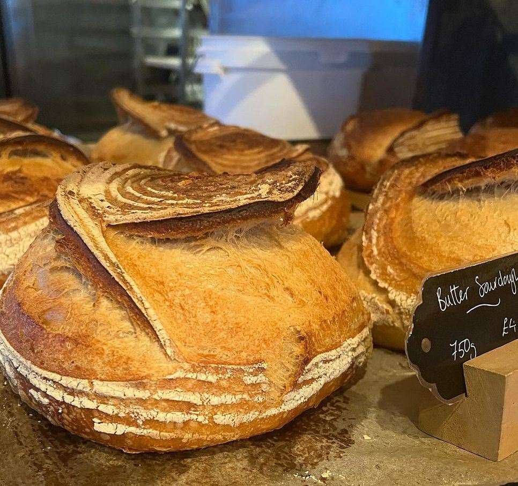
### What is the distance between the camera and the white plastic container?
240 centimetres

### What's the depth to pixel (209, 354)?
140 centimetres

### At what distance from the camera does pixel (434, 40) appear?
226 centimetres

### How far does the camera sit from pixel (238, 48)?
229 centimetres

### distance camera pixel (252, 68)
232 centimetres

